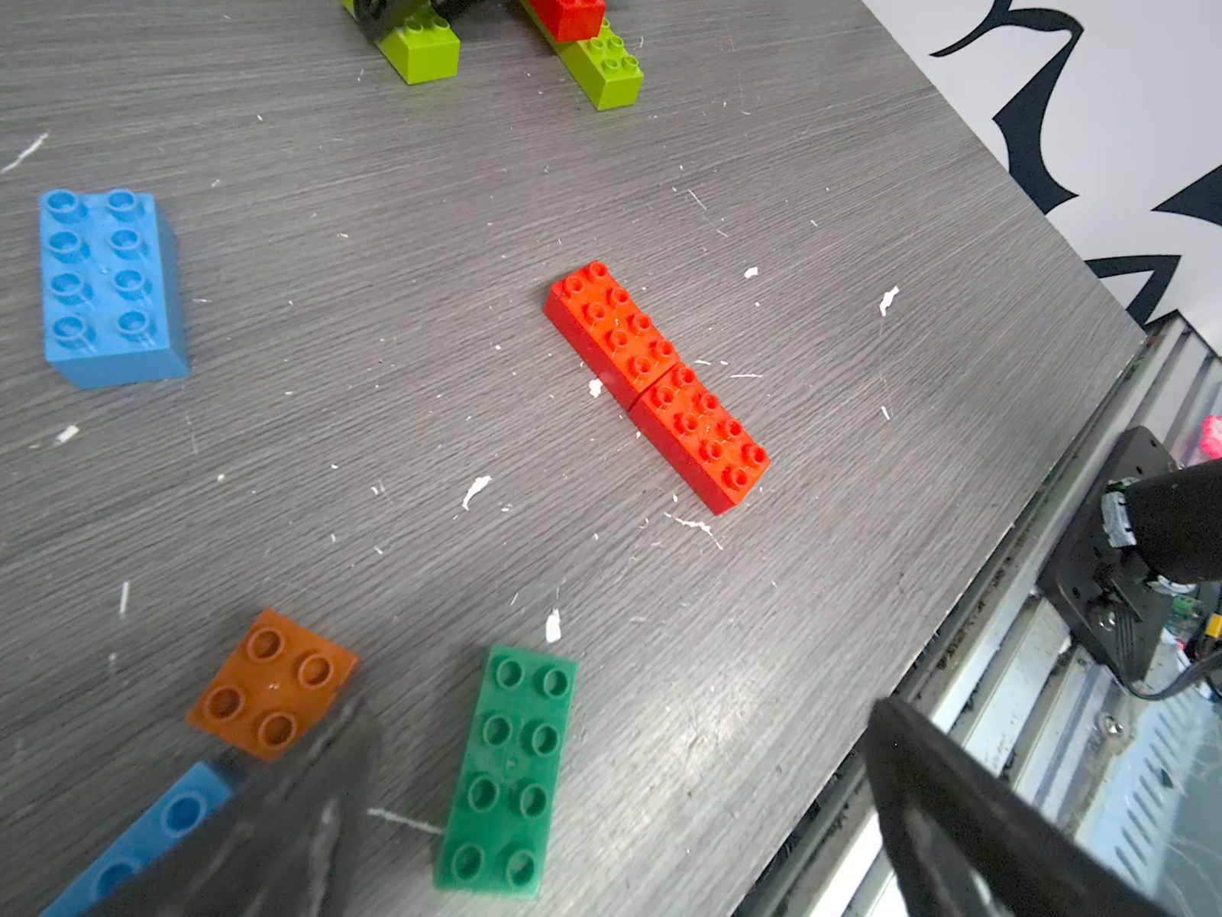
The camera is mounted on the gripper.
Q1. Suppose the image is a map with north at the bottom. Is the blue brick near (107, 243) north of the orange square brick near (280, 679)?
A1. no

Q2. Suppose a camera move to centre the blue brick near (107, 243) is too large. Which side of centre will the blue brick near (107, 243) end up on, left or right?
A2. right

